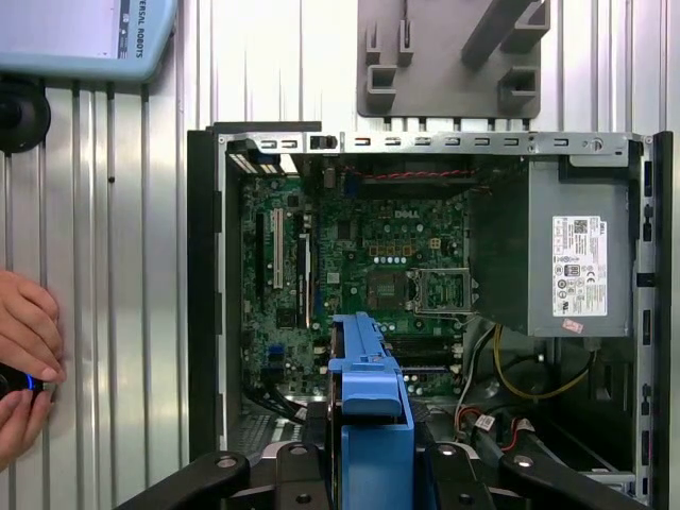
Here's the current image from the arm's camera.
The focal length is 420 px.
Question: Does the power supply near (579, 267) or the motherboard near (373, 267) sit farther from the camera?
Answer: The motherboard is the more distant one.

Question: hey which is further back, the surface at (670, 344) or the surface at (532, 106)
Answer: The surface at (532, 106) is further away.

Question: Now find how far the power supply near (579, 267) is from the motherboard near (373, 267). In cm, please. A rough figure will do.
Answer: It comes to 21 centimetres.

